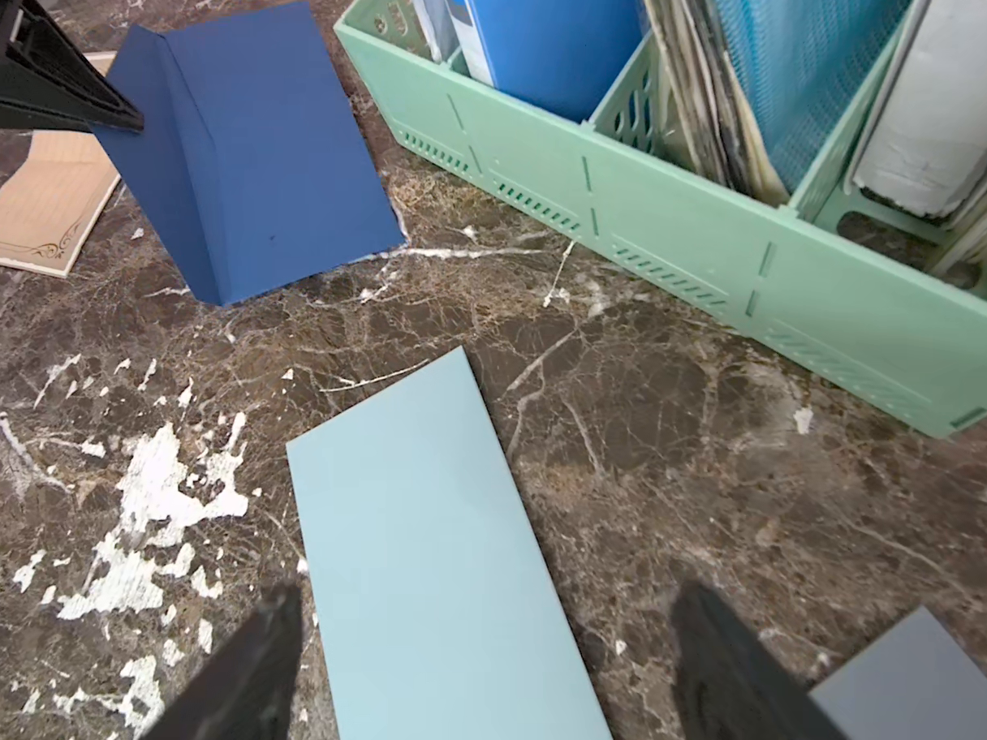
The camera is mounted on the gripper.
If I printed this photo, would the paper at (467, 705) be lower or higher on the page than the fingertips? lower
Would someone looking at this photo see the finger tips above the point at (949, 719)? yes
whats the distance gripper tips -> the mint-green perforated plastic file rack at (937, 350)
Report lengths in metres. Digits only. 0.177
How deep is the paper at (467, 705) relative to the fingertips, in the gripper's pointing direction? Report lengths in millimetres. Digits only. 72
